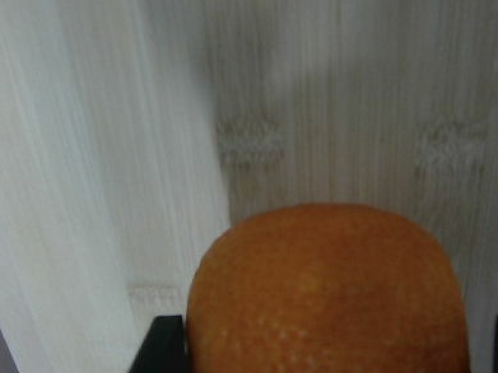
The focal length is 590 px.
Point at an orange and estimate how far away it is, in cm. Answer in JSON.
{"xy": [327, 311], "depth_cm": 12.5}
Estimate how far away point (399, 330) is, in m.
0.125
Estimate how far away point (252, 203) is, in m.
0.175
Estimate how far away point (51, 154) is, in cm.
16.8
